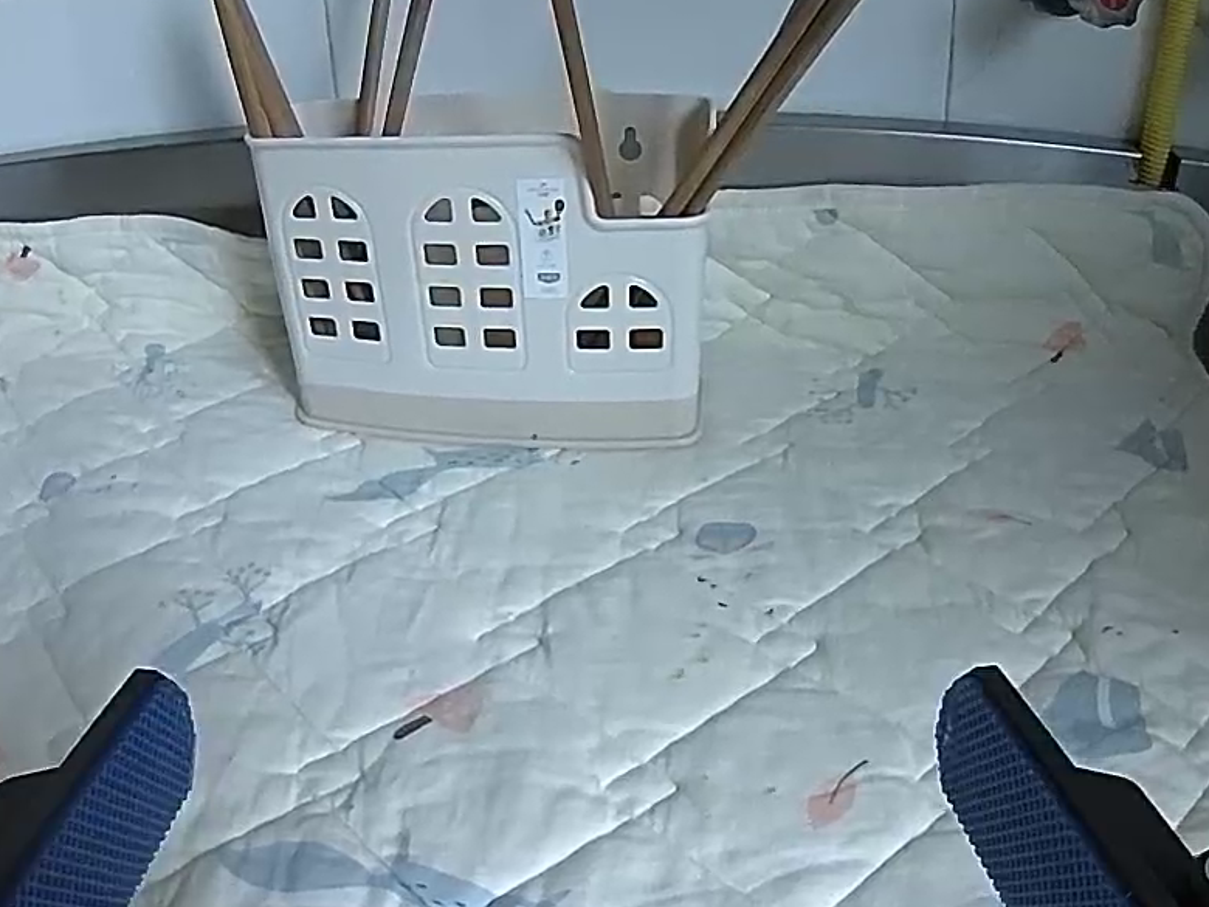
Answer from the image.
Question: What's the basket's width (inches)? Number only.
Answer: 7.3

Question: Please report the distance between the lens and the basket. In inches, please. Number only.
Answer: 15.5

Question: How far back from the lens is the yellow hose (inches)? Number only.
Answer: 15.8

